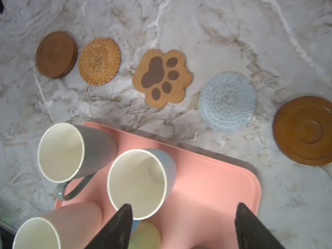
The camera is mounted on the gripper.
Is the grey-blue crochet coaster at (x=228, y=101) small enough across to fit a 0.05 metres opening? no
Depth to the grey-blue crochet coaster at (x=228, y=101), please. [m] Along the camera's viewing axis, the grey-blue crochet coaster at (x=228, y=101) is 0.28 metres out.
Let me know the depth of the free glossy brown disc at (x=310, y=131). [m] Along the camera's viewing axis, the free glossy brown disc at (x=310, y=131) is 0.25 metres out.
